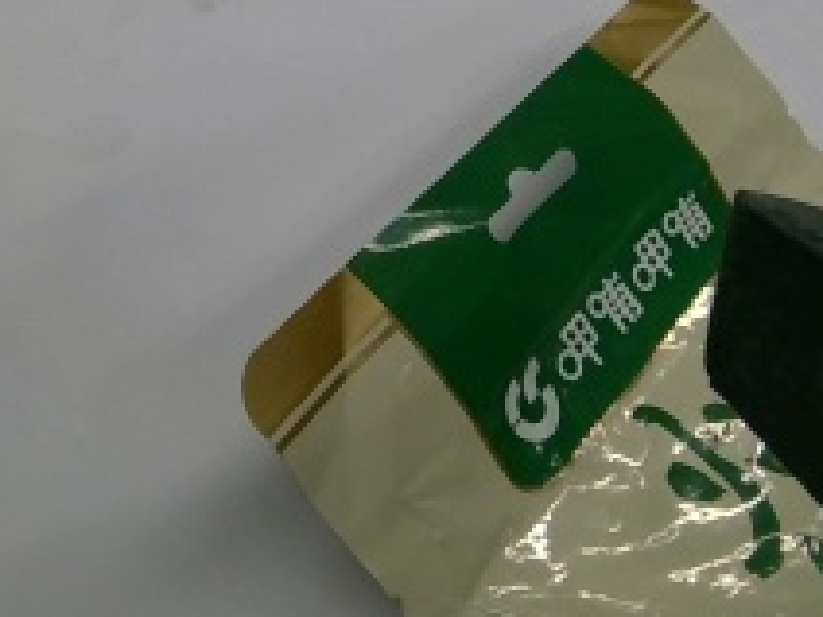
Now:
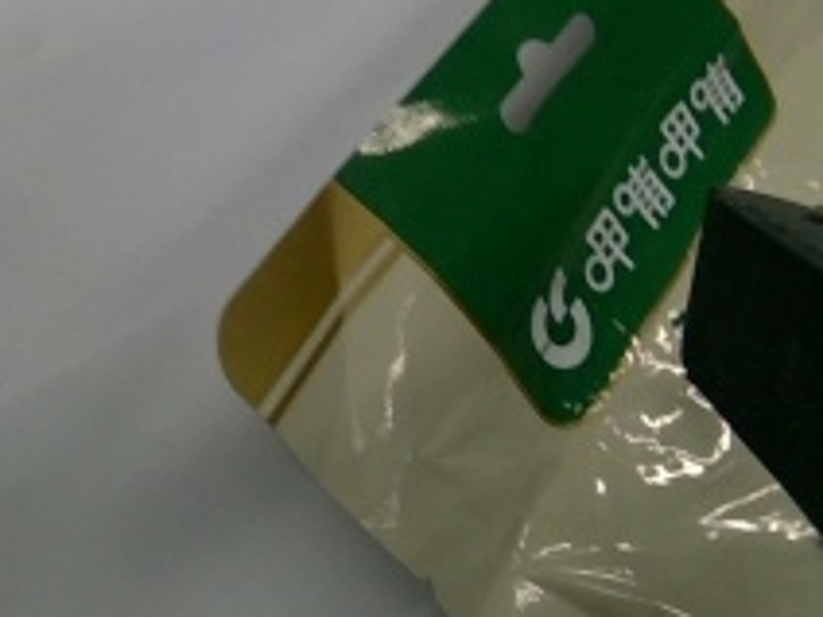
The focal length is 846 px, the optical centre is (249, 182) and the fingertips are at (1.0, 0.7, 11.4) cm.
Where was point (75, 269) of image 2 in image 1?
[133, 330]
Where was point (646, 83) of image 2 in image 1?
[622, 210]
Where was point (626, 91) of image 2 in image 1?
[604, 215]
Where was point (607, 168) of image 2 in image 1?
[583, 278]
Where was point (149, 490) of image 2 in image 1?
[172, 511]
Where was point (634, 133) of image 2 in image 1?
[609, 251]
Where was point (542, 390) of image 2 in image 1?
[510, 457]
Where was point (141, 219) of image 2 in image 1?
[191, 293]
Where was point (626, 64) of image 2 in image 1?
[604, 193]
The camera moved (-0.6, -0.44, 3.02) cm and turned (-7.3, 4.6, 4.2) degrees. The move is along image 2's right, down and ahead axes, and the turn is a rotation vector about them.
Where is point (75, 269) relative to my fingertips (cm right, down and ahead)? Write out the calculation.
In image 1: (133, 330)
Lens distortion: small
Corrected for the turn = (133, 330) rotated by (7.3, -4.6, -4.2) degrees = (72, 233)
Parallax in y = 233 - 269 = -36 px
Pixels from centre = 233 - 182 = 51 px
Depth = (focal length * move down - pixels from centre * move ahead) / parallax = (846 * (-0.44) - 51 * 3.02) / (-36) = (-372.24 - 154.02) / (-36) = -526.26 / (-36) = 14.6 cm
Right of the camera = (x - centre x) * depth / focal length = (75 - 249) * 14.6 / 846 = -3.0 cm
Down from the camera = (y - centre y) * depth / focal length = (269 - 182) * 14.6 / 846 = 1.5 cm
Offset = (right, down, depth) - fingertips = (-3.0, 1.5, 14.6) - (1.0, 0.7, 11.4) = (-4.0, 0.8, 3.2) cm
Is that point where the fingertips would close? no
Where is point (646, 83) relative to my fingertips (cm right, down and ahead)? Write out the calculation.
In image 1: (622, 210)
Lens distortion: small
Corrected for the turn = (622, 210) rotated by (7.3, -4.6, -4.2) degrees = (542, 78)
Parallax in x = 542 - 646 = -104 px
Pixels from centre = 542 - 249 = 293 px
Depth = (focal length * move right - pixels from centre * move ahead) / parallax = (846 * (-0.6) - 293 * 3.02) / (-104) = (-507.6 - 884.86) / (-104) = -1392.46 / (-104) = 13.4 cm
Right of the camera = (x - centre x) * depth / focal length = (646 - 249) * 13.4 / 846 = 6.3 cm
Down from the camera = (y - centre y) * depth / focal length = (83 - 182) * 13.4 / 846 = -1.6 cm
Offset = (right, down, depth) - fingertips = (6.3, -1.6, 13.4) - (1.0, 0.7, 11.4) = (5.3, -2.3, 2.0) cm
Is that point where the fingertips would close? no
